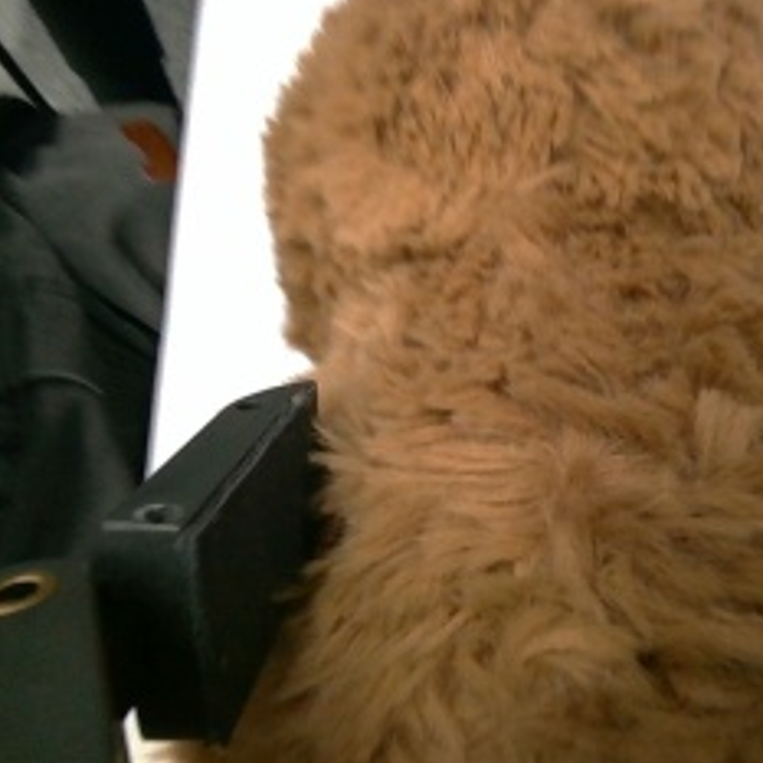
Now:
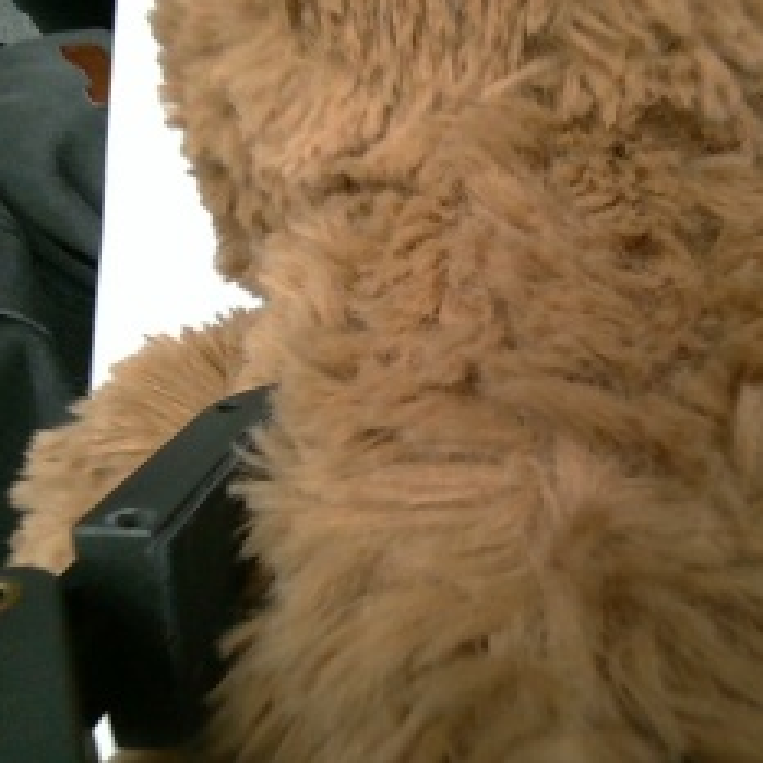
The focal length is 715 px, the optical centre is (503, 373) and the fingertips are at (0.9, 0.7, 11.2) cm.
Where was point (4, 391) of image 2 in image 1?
[61, 447]
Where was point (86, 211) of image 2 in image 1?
[139, 278]
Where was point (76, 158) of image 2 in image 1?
[131, 231]
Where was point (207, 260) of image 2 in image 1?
[275, 328]
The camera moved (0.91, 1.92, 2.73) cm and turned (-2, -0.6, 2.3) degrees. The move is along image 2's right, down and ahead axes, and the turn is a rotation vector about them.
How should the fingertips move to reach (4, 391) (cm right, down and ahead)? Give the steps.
Same point in image 1: (61, 447)
Lens distortion: small
With the camera's turn undone = (61, 447) rotated by (2, 0.6, -2.3) degrees = (76, 439)
Disparity in x = 76 - 4 = 72 px
Pixels from centre = 76 - 503 = -427 px
Depth = (focal length * move right - pixels from centre * move ahead) / disparity = (715 * 0.91 - (-427) * 2.73) / 72 = (650.65 - (-1165.71)) / 72 = 1816.36 / 72 = 25.2 cm
Right of the camera ~ -17.8 cm
Down from the camera ~ 0.6 cm
Offset = (right, down, depth) - fingertips = (-17.8, 0.6, 25.2) - (0.9, 0.7, 11.2) = (-18.7, -0.1, 14.0) cm
Would closing now pinch that exact spot? no
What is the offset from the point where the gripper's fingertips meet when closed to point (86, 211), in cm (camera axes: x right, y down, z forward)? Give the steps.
Same point in image 1: (139, 278)
Lens distortion: small
With the camera's turn undone = (139, 278) rotated by (2, 0.6, -2.3) degrees = (143, 268)
Disparity in x = 143 - 86 = 57 px
Pixels from centre = 143 - 503 = -360 px
Depth = (focal length * move right - pixels from centre * move ahead) / disparity = (715 * 0.91 - (-360) * 2.73) / 57 = (650.65 - (-982.8)) / 57 = 1633.45 / 57 = 28.7 cm
Right of the camera ~ -16.9 cm
Down from the camera ~ -6.6 cm
Offset = (right, down, depth) - fingertips = (-16.9, -6.6, 28.7) - (0.9, 0.7, 11.2) = (-17.8, -7.3, 17.5) cm
Would closing now pinch that exact spot? no
